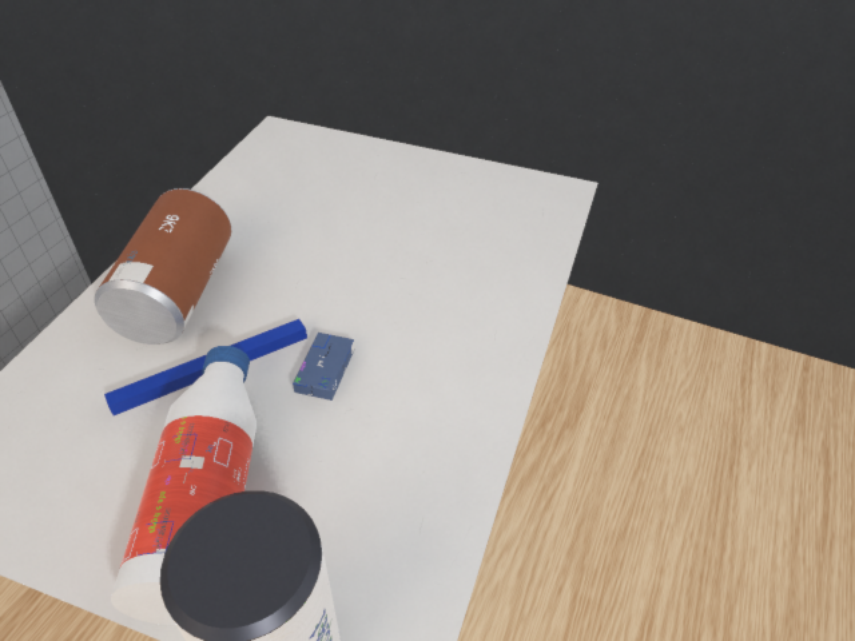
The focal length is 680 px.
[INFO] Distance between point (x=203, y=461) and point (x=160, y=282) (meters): 0.160
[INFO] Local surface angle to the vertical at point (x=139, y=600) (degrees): 0
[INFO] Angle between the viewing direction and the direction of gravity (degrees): 45
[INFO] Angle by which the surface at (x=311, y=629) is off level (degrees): 90
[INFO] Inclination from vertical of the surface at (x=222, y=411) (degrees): 62
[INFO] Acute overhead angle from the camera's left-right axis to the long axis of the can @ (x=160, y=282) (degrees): 84
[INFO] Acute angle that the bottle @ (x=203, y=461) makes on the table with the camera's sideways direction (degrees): 89
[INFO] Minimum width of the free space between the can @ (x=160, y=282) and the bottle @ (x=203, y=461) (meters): 0.044
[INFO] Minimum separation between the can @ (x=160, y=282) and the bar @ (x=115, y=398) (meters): 0.025
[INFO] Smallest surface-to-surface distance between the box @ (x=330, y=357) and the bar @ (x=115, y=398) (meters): 0.011
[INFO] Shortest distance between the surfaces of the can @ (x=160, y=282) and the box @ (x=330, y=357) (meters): 0.094
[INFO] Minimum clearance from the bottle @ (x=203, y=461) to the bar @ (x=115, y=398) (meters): 0.013
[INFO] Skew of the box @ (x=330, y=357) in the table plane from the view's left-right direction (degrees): 76
